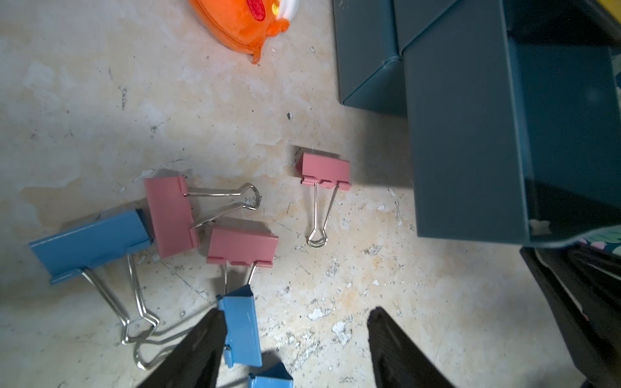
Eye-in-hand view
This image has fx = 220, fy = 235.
Carrying the pink binder clip located at (175, 227) to the blue binder clip located at (275, 376) means a horizontal move to the right in the frame.
The blue binder clip located at (275, 376) is the target; the vertical direction the pink binder clip located at (175, 227) needs to travel in the image is down.
